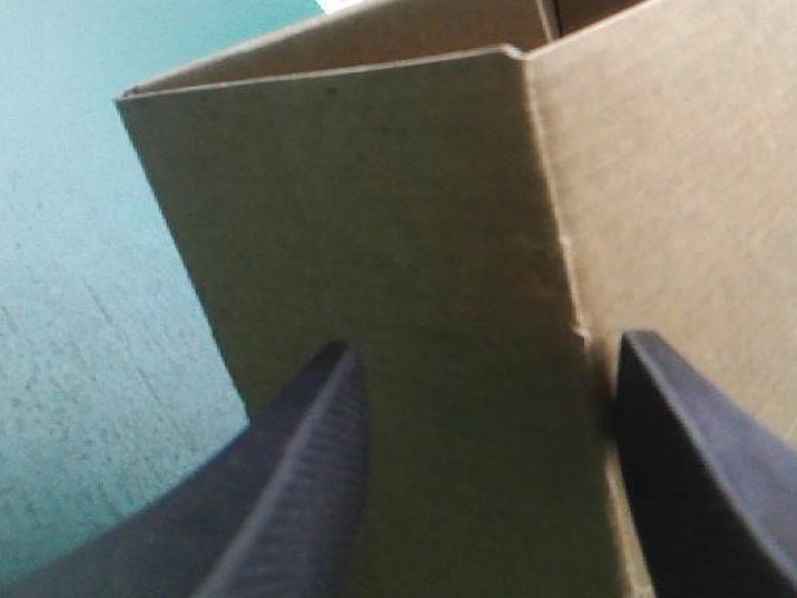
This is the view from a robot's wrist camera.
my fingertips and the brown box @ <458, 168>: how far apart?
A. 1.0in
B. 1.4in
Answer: B
